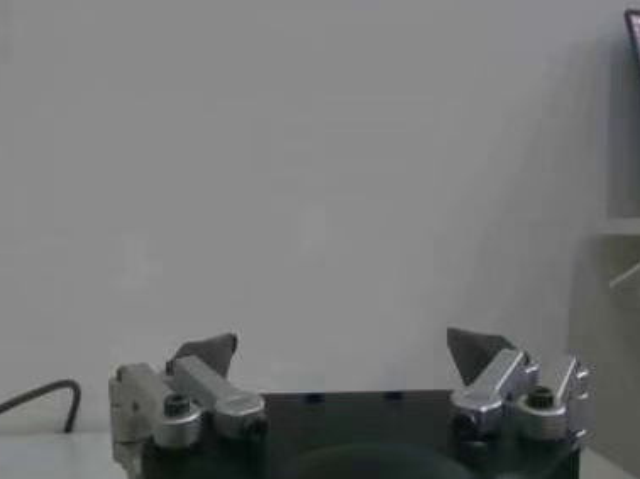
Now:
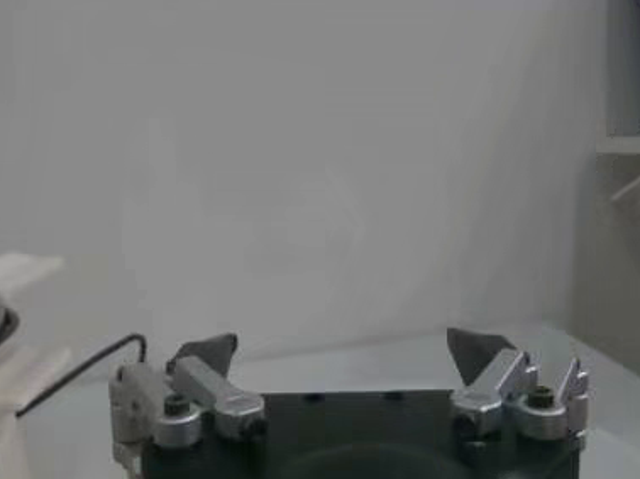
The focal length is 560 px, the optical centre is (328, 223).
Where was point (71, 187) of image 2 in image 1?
[25, 206]
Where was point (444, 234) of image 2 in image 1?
[429, 305]
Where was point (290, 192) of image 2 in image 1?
[266, 240]
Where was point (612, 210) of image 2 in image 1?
[608, 298]
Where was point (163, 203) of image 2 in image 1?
[124, 236]
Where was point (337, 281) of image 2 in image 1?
[307, 345]
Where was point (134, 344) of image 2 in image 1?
[67, 390]
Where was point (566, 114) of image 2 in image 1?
[565, 191]
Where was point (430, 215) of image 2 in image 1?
[416, 283]
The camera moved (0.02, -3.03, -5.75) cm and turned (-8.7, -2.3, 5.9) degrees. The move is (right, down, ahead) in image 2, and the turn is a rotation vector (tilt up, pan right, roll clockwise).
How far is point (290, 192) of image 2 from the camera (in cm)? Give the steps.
In image 1: (266, 240)
Lens distortion: small
Corrected for the turn = (266, 240) rotated by (8.7, 2.3, -5.9) degrees = (286, 160)
Disparity in y = 160 - 192 = -32 px
Pixels from centre = 160 - 223 = -63 px
Depth = (focal length * move down - pixels from centre * move ahead) / disparity = (560 * (-3.03) - (-63) * (-5.75)) / (-32) = (-1696.8 - 362.25) / (-32) = -2059.05 / (-32) = 64.3 cm
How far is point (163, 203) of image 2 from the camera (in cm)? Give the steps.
In image 1: (124, 236)
Lens distortion: small
Corrected for the turn = (124, 236) rotated by (8.7, 2.3, -5.9) degrees = (146, 171)
Disparity in y = 171 - 203 = -32 px
Pixels from centre = 171 - 223 = -52 px
Depth = (focal length * move down - pixels from centre * move ahead) / disparity = (560 * (-3.03) - (-52) * (-5.75)) / (-32) = (-1696.8 - 299) / (-32) = -1995.8 / (-32) = 62.4 cm
